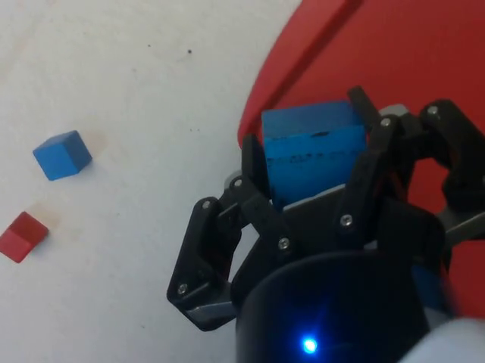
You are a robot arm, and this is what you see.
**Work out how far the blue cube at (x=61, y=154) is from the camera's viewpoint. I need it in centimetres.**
37.1 centimetres

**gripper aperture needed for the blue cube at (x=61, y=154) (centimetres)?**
3.9 centimetres

